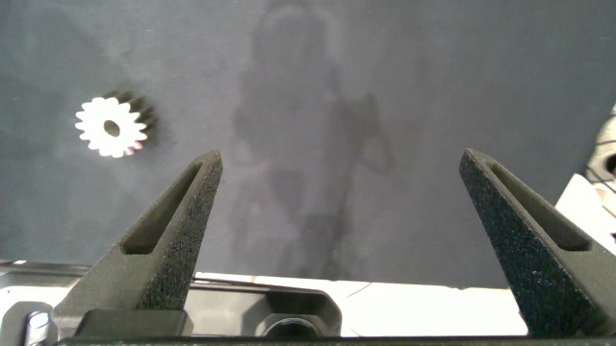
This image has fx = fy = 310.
Please tell me the depth of the point at (397,189) as seen from the camera.
=> Depth: 335 mm.
Please tell me the depth of the larger gear at (112,126) as seen from the camera.
=> Depth: 255 mm.
Please tell me the depth of the point at (93,235) as seen from the camera.
=> Depth: 325 mm.
Please tell me the depth of the point at (584,137) as seen from the camera.
=> Depth: 327 mm.
Please tell me the depth of the point at (70,154) as seen from the camera.
=> Depth: 286 mm.
Please tell me the depth of the point at (583,152) as seen from the camera.
=> Depth: 335 mm.
depth from camera for the point at (500,88)
=> It's roughly 296 mm from the lens.
Estimate the true distance between the point at (583,152) and the larger gear at (112,126).
=> Roughly 465 mm.
